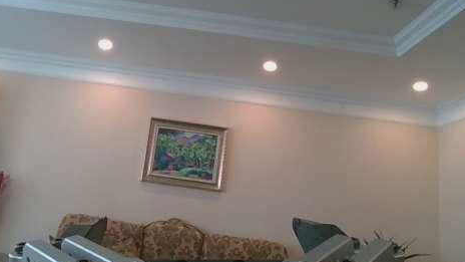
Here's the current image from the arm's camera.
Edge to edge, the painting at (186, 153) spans 78 centimeters.
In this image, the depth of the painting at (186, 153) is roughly 395 centimeters.
